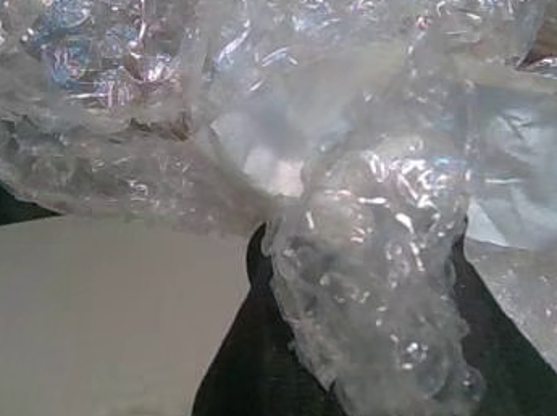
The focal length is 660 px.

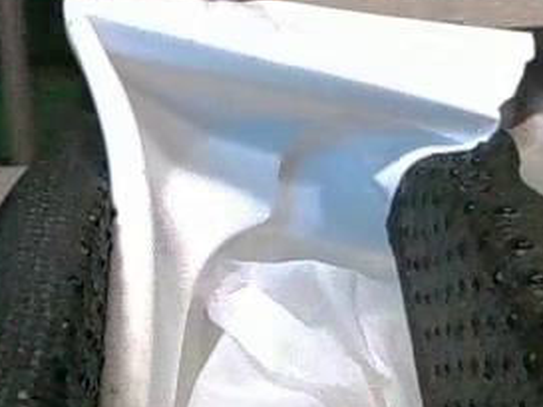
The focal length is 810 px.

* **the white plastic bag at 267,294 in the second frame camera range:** 9.9 centimeters
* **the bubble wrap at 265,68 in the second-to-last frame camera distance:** 8.4 centimeters
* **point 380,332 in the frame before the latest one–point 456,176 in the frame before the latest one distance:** 2.5 centimeters
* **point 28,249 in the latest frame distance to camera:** 6.5 centimeters
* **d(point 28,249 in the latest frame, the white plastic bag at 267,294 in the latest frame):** 4.0 centimeters
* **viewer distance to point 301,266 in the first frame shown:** 6.7 centimeters
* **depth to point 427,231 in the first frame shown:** 7.0 centimeters
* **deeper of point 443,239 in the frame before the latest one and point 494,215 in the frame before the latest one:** point 494,215 in the frame before the latest one
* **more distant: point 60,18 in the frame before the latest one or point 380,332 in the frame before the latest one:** point 60,18 in the frame before the latest one
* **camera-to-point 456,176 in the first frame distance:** 7.8 centimeters
